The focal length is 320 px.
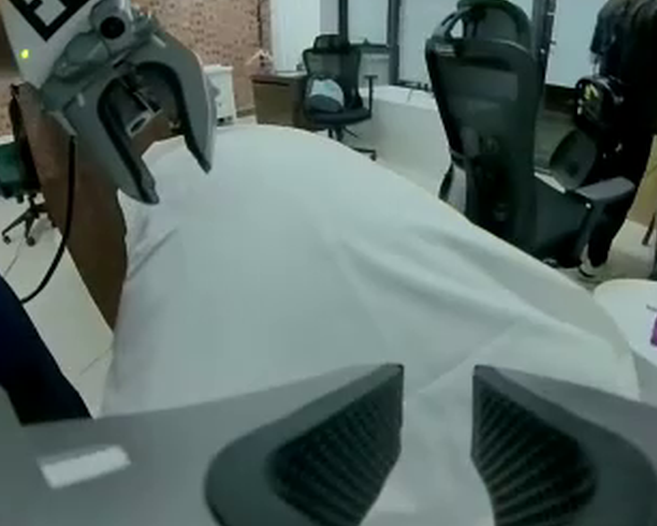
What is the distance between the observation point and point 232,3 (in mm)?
3773

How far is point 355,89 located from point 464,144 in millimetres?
2005

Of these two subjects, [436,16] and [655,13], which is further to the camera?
[436,16]

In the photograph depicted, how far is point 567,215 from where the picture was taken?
783 mm

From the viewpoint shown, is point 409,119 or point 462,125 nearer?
point 462,125

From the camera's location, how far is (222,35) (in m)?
3.936

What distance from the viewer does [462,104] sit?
0.798 meters

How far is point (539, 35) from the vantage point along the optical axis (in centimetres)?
178.6

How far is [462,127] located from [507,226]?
1.148 feet

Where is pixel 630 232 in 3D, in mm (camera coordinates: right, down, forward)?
(1913, -130, 1487)

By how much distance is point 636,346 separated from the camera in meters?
0.526

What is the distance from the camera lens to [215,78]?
3858mm

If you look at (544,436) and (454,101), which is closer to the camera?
(544,436)

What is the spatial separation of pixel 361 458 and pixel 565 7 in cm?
295.1

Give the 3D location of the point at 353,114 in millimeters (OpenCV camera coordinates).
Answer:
(146, -1139, 2376)

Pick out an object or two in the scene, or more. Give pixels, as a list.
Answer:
- person (653, 39)

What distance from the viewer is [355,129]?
2.895 meters

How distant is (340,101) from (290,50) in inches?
88.86
